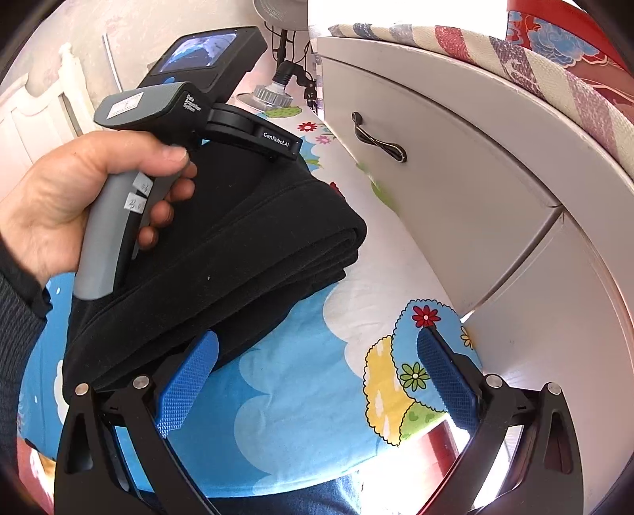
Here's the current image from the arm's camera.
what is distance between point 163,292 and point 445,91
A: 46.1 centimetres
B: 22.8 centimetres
B
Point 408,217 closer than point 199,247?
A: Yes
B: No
B
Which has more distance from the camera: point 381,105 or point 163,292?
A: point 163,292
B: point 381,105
B
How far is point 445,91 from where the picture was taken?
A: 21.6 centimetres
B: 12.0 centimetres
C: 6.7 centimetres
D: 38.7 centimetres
B
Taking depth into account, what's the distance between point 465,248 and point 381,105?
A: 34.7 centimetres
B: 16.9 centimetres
B
